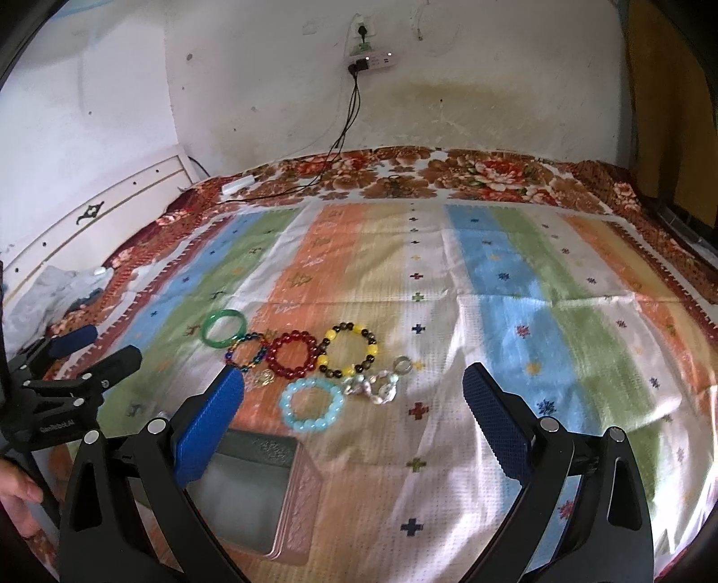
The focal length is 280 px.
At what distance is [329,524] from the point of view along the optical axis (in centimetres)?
16.2

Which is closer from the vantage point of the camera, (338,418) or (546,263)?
(338,418)

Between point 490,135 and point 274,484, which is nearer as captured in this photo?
point 274,484

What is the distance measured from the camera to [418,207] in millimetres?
673

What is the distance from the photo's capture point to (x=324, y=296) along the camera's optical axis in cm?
42.1

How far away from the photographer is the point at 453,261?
1.484 ft

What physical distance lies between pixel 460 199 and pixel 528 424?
753 mm

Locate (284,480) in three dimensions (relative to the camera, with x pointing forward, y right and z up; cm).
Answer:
(20.0, -6.6, -16.8)

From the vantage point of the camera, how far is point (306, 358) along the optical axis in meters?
0.324

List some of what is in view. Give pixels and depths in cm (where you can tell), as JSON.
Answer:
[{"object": "pale blue bead bracelet", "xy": [311, 405]}, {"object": "metal tin", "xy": [251, 489], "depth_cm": 19.2}, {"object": "red bead bracelet", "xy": [293, 353]}, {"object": "yellow-and-dark bead bracelet", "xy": [349, 349]}, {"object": "multicolour bead bracelet", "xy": [246, 351]}, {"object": "green bangle", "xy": [225, 328]}]

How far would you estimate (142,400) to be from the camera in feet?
0.857

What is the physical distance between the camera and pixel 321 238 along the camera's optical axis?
0.579 meters

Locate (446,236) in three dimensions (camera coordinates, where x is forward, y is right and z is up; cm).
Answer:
(52.9, 17.9, 11.6)

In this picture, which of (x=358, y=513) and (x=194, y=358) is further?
(x=194, y=358)

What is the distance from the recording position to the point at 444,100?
2.670 feet

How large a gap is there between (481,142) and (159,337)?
1165 millimetres

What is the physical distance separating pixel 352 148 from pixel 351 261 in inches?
29.07

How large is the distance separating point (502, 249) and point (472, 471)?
1.364 feet
